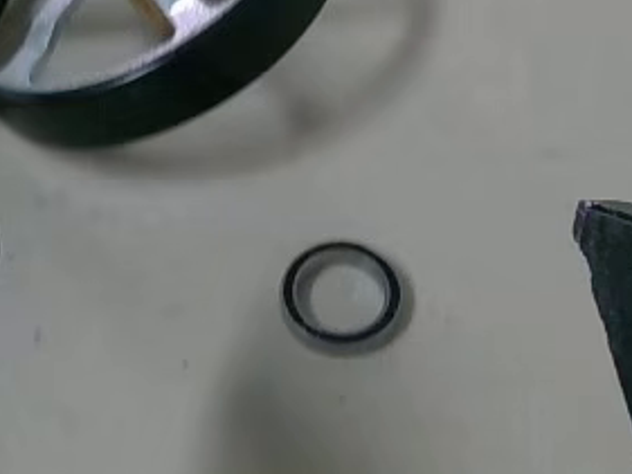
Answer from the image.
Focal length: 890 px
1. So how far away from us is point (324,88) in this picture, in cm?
~17.9 cm
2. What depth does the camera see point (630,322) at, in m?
~0.099 m
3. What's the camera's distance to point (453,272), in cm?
~15.6 cm
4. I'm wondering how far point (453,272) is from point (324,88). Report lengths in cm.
~4.8 cm
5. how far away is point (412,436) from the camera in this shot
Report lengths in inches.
~5.5 in
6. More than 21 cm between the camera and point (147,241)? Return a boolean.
false
